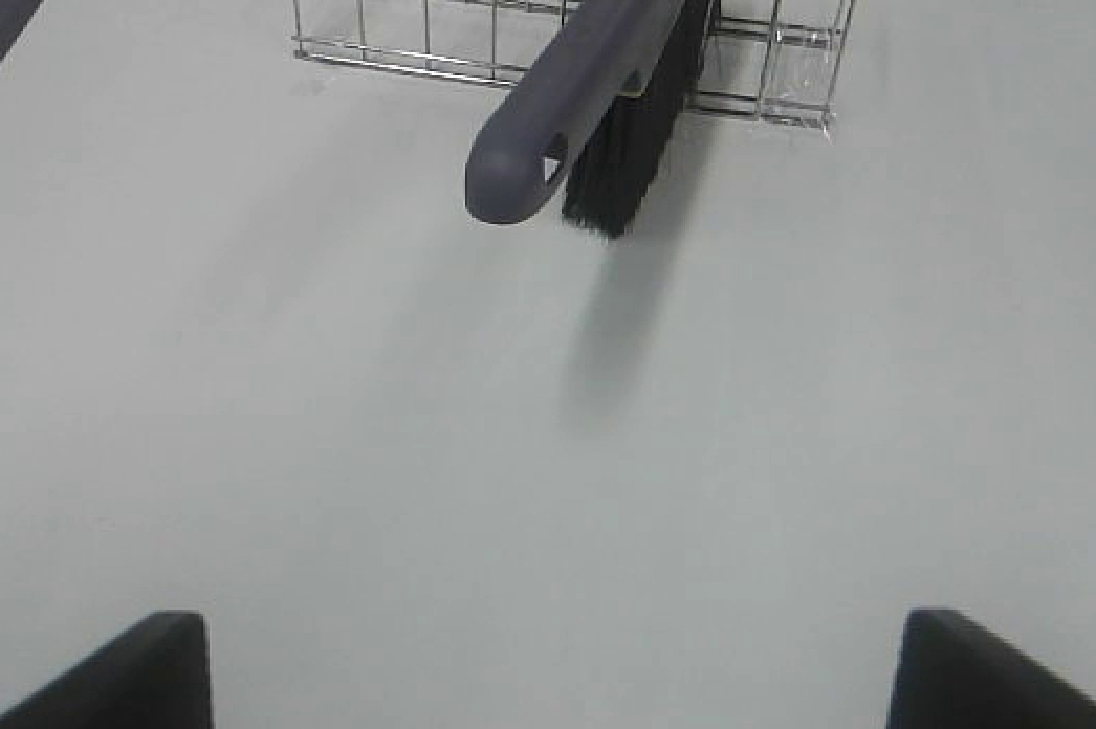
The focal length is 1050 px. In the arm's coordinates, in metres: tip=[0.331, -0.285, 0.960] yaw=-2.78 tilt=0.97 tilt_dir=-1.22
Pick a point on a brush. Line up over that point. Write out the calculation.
Brush: at (583, 72)
Spot straight below the gripper: below the picture
Offset right in the picture ≈ 0.018 m
Offset up in the picture ≈ 0.263 m
Picture right, in the arm's axes = (cos(yaw), sin(yaw)) = (cos(-2.78), sin(-2.78)) = (-0.935, -0.354)
Picture up, in the arm's axes = (-sin(yaw), cos(yaw)) = (0.354, -0.935)
Move = offset right × picture right + offset up × picture up = 0.018 × (-0.935, -0.354) + 0.263 × (0.354, -0.935) = (0.076, -0.252) m
Target = tip + move = (0.331, -0.285) + (0.076, -0.252) = (0.407, -0.537) m
Length of the move = √(0.076² + (-0.252)²) = 0.263 m
Lined up before the move (within 0.02 m)? 0.263 ≥ 0.02, so no
